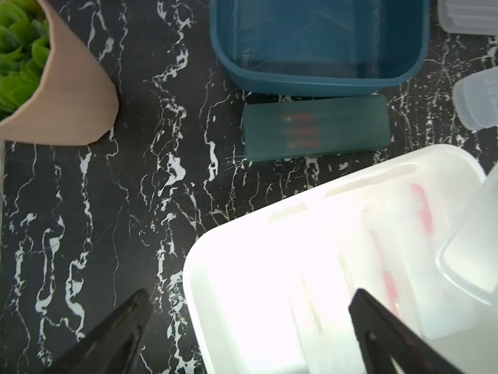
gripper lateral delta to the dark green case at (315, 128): Right 0.084 m.
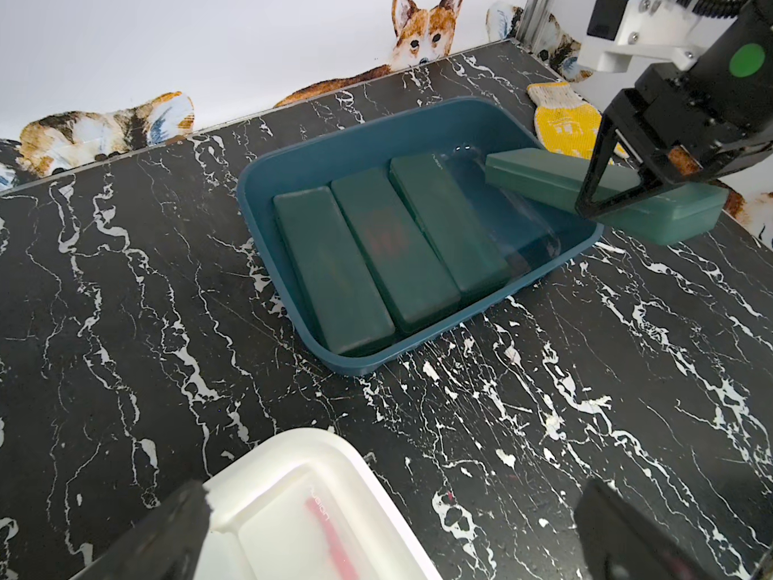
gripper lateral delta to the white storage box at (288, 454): Left 0.079 m.
